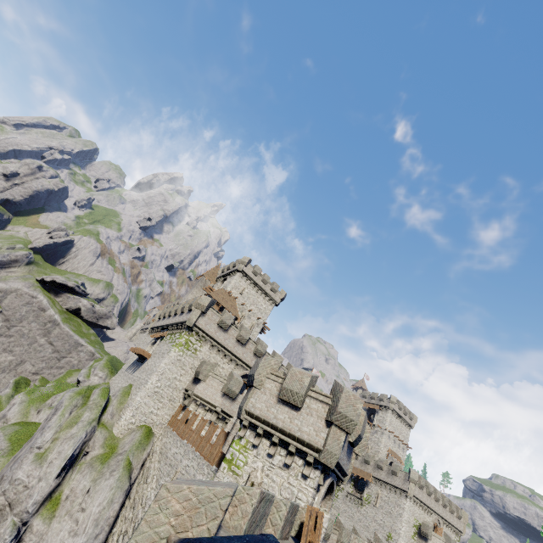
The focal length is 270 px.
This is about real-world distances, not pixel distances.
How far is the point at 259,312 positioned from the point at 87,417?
30.7m

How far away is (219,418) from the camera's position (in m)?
26.2

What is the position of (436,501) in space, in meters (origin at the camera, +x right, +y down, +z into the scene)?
(31.13, 43.46, 51.22)

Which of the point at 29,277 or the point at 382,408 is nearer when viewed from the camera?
the point at 29,277

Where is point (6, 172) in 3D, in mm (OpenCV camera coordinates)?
(-75684, -28215, 77500)

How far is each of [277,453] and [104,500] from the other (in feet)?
50.0

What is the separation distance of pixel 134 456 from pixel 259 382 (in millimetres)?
15808

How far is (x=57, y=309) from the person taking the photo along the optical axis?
55812 mm

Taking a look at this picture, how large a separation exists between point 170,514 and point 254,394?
11.8 meters

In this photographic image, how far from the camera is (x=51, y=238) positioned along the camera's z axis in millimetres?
76312

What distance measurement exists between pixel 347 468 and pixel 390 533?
47.2m

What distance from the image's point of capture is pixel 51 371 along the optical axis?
164 feet

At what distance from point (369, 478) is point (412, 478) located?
847 cm

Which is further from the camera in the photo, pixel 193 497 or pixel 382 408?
pixel 382 408

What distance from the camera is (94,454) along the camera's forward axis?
74.4 feet

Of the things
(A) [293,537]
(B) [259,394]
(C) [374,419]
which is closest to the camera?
(A) [293,537]

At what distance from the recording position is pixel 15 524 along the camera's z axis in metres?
16.9

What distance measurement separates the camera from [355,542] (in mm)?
14266

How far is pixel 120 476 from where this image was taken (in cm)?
2105

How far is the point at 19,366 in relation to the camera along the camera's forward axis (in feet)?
160

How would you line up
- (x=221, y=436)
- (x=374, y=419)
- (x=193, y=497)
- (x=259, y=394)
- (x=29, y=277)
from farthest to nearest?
(x=374, y=419) → (x=29, y=277) → (x=221, y=436) → (x=259, y=394) → (x=193, y=497)

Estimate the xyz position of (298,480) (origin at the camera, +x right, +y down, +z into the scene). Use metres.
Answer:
(1.29, 10.09, 13.09)

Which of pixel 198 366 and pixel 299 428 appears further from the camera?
pixel 198 366
